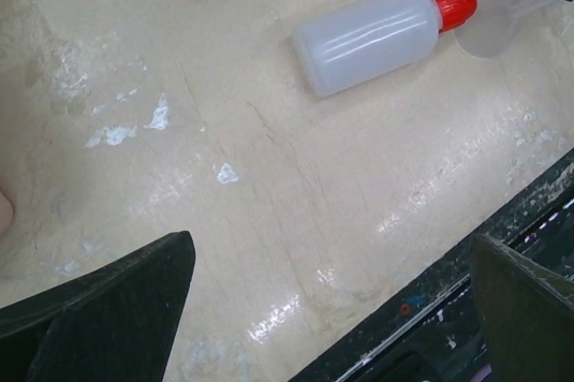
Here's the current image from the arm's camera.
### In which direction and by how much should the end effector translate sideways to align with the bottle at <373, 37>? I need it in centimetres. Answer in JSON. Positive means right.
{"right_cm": 2.3}

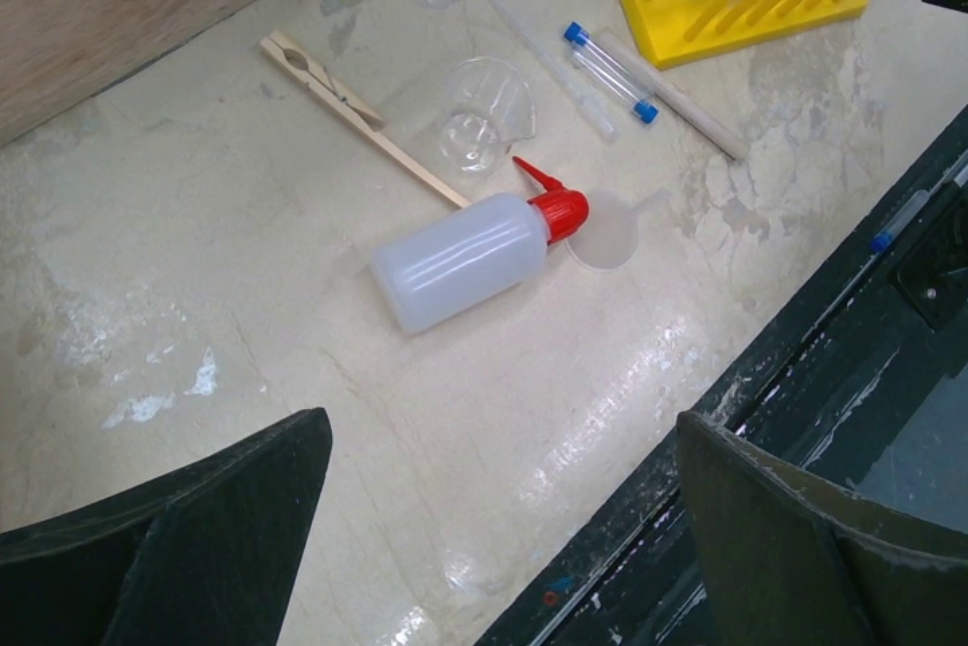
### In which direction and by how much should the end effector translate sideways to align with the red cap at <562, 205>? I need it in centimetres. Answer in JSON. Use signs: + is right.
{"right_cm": 3.0}

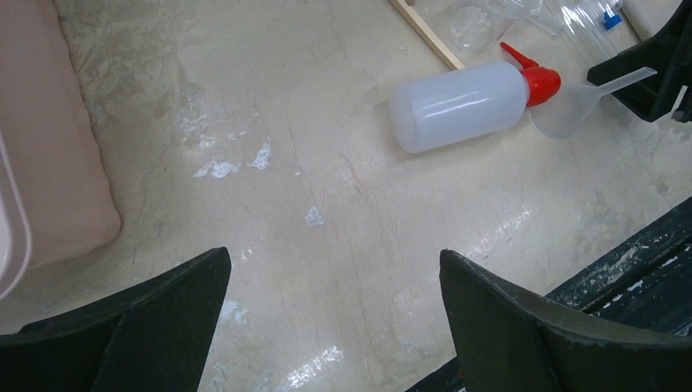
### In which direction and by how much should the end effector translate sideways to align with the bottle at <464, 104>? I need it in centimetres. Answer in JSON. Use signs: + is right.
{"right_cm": 9.8}

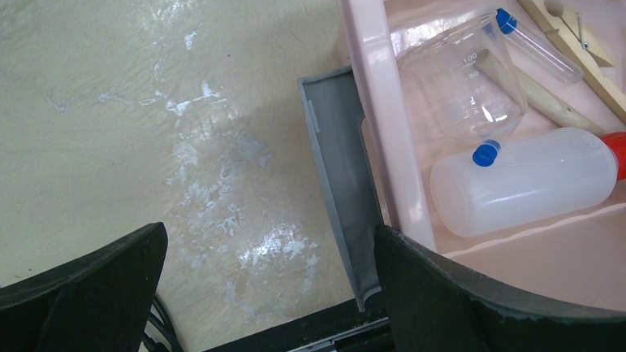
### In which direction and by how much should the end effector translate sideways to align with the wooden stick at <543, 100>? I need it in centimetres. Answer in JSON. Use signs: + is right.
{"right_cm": 20.1}

